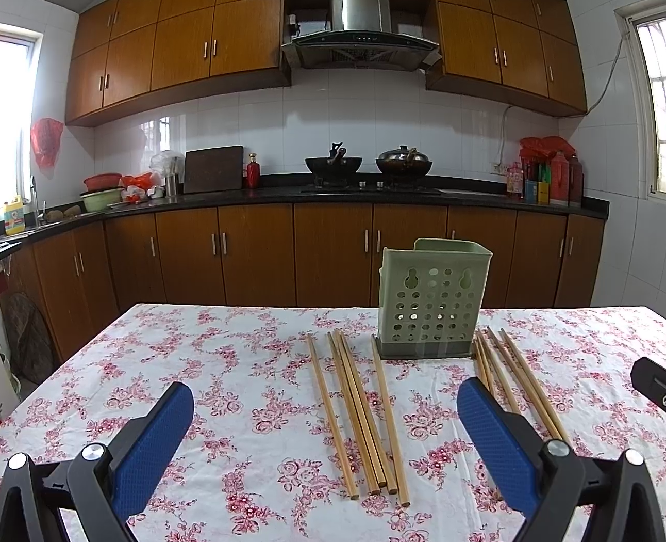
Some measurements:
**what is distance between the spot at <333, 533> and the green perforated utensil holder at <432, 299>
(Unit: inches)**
About 10.7 inches, straight-line.

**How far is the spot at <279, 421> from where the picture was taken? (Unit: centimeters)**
Roughly 27.5 centimeters from the viewpoint.

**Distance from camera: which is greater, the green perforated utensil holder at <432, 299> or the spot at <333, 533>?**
My answer is the green perforated utensil holder at <432, 299>.

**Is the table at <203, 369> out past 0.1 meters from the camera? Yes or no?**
yes

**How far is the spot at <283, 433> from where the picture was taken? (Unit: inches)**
Its depth is about 10.2 inches.

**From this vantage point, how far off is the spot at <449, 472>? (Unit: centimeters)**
Estimated at 21.0 centimeters.

